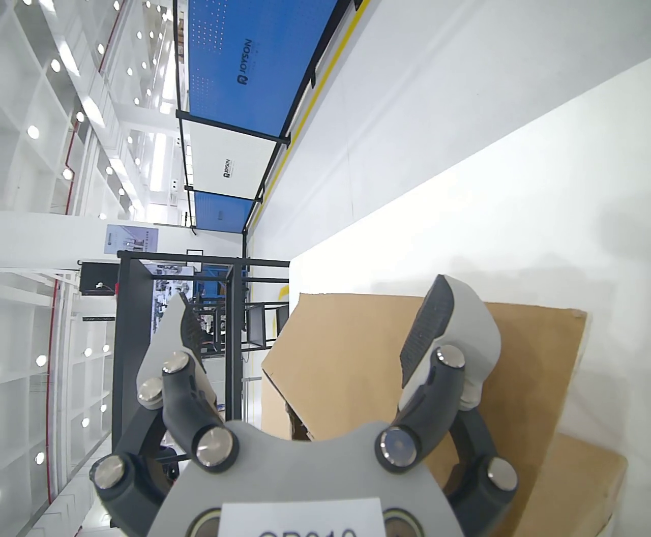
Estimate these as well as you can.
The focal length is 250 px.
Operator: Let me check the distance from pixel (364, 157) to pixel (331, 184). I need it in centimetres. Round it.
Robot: 42
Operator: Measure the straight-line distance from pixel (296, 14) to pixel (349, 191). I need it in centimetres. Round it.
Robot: 141
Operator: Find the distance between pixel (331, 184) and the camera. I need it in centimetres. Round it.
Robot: 191
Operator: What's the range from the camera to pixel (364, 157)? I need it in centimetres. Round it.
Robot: 154
